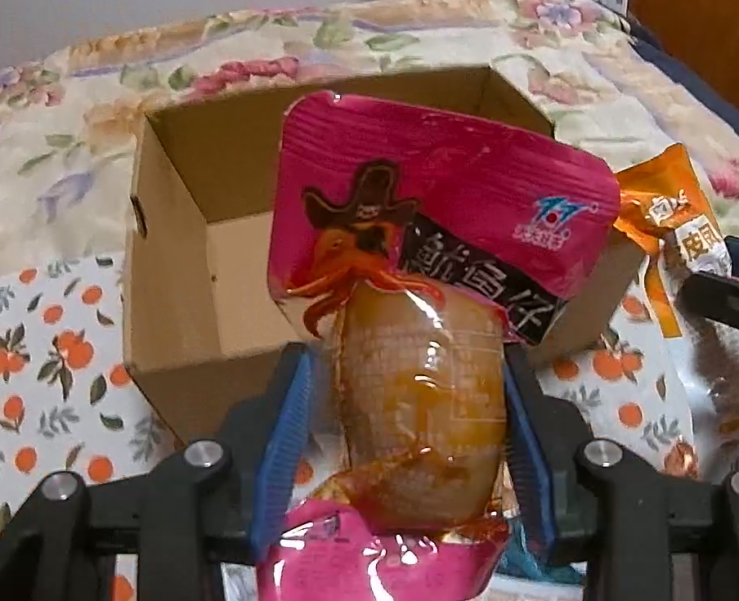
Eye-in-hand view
1. The spot at pixel (x=179, y=399) to the pink squid pouch at (x=419, y=308), how far?
A: 4.0 inches
B: 7.0 inches
C: 12.2 inches
D: 21.4 inches
B
2. The spot at pixel (x=495, y=528) to the spot at pixel (x=401, y=383), how far?
A: 3.0 inches
B: 5.6 inches
C: 0.8 inches
D: 1.6 inches
D
3. The spot at pixel (x=209, y=543) to the spot at pixel (x=253, y=49), how far?
A: 8.5 inches
B: 13.4 inches
C: 32.9 inches
D: 21.0 inches
C
4. The spot at pixel (x=436, y=137) to the spot at pixel (x=279, y=132), how far?
A: 24.3 inches
B: 4.1 inches
C: 13.4 inches
D: 7.4 inches
C
5. is the camera less than 10 inches away from the spot at pixel (x=253, y=49)
A: Yes
B: No
B
